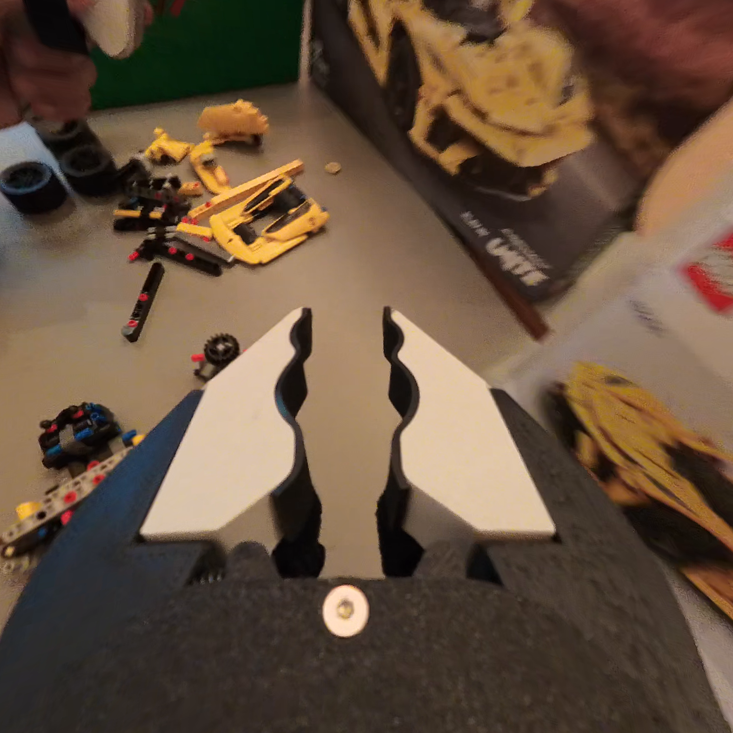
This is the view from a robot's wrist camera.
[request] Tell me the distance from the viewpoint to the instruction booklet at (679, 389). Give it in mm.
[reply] 172 millimetres
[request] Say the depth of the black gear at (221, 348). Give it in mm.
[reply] 222 millimetres
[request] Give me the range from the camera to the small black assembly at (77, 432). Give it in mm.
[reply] 218 millimetres
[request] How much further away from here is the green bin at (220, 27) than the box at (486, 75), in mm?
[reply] 90 millimetres
